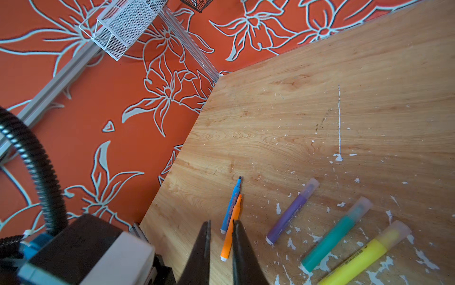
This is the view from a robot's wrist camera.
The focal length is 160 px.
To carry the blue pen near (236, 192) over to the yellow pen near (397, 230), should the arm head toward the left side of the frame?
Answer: no
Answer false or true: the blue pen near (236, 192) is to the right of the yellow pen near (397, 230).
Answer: false
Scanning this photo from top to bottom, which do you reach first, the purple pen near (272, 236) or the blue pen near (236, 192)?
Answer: the blue pen
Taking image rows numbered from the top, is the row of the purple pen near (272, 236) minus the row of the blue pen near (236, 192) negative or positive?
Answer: positive
